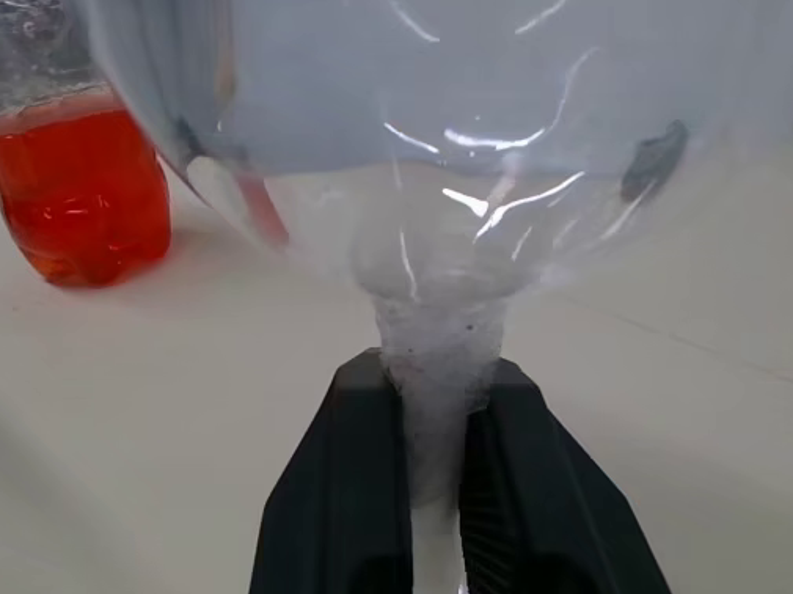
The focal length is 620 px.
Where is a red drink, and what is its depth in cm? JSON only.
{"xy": [76, 241], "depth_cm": 27.2}
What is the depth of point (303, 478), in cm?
6.5
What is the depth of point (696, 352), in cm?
20.9
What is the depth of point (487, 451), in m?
0.07
